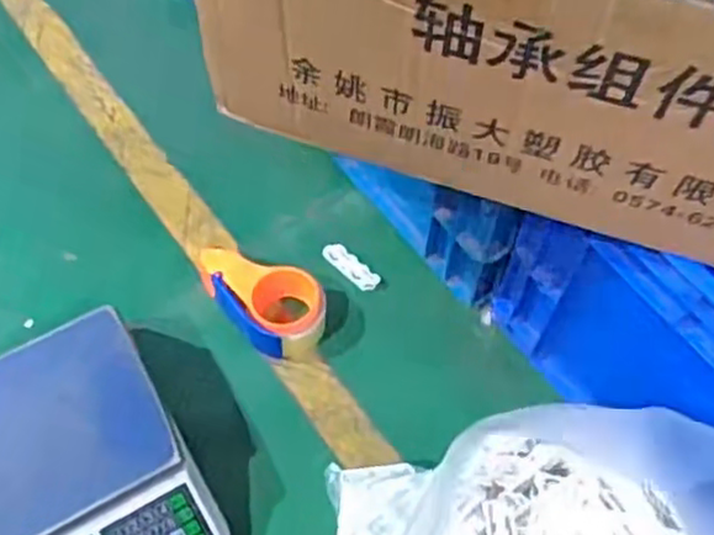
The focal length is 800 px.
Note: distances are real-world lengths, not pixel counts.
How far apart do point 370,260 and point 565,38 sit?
0.58m

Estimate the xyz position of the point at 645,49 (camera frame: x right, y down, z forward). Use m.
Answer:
(0.159, -0.120, 0.441)

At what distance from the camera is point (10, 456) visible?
789 mm

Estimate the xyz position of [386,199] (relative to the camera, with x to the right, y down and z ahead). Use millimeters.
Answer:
(38, -88, 1025)

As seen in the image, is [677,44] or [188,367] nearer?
[677,44]

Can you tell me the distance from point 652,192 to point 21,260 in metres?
0.79

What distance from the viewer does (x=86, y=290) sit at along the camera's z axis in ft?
3.36

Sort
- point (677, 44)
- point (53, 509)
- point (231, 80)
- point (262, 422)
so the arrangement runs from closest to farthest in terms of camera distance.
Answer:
point (677, 44) < point (231, 80) < point (53, 509) < point (262, 422)

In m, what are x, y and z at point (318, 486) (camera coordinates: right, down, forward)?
(-0.041, 0.237, 0.864)

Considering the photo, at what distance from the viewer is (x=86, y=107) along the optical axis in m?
1.14

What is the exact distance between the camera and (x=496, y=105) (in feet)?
1.74

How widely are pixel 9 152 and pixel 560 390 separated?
807mm

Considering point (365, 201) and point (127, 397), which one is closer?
point (127, 397)

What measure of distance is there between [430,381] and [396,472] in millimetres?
159

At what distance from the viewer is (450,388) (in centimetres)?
94.9

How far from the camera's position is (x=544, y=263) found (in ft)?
2.67

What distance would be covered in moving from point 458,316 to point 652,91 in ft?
1.79

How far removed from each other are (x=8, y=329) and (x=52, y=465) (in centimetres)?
25.0

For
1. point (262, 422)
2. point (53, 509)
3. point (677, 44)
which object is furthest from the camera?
point (262, 422)

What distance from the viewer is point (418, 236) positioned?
1008mm

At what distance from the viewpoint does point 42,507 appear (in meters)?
0.77

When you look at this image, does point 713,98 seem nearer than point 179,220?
Yes

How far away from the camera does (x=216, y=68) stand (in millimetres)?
631
